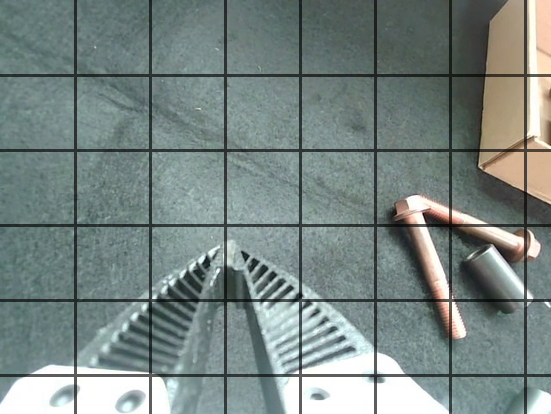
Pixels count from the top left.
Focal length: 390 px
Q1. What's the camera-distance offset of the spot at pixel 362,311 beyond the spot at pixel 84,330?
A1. approx. 0.038 m

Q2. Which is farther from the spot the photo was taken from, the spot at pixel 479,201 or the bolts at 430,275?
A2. the spot at pixel 479,201

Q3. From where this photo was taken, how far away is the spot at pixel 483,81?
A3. approx. 0.281 m

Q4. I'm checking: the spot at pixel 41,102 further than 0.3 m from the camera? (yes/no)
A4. no

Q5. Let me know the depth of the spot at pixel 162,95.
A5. approx. 0.196 m

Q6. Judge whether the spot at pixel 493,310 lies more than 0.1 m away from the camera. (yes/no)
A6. yes

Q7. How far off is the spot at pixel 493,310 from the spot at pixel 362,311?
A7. approx. 0.078 m

